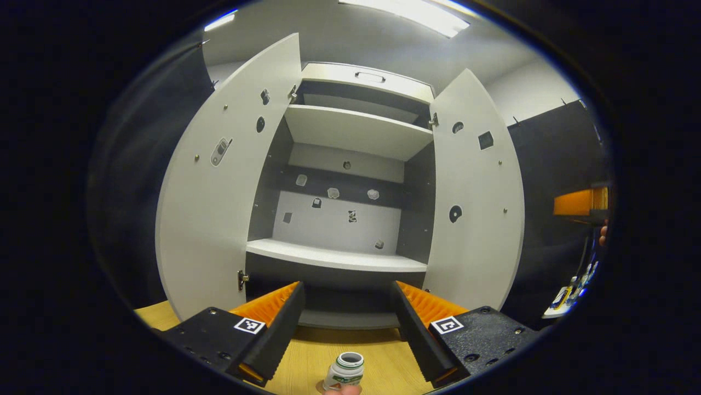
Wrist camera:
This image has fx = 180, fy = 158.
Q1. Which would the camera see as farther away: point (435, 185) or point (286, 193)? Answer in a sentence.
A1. When point (435, 185) and point (286, 193) are compared by camera distance, the farther is point (286, 193).

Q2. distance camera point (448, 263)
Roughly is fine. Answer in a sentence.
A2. As far as I can tell, point (448, 263) is 32 centimetres from the camera.

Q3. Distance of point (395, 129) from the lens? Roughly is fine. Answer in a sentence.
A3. Seen from the camera, point (395, 129) lies at a depth of 47 centimetres.

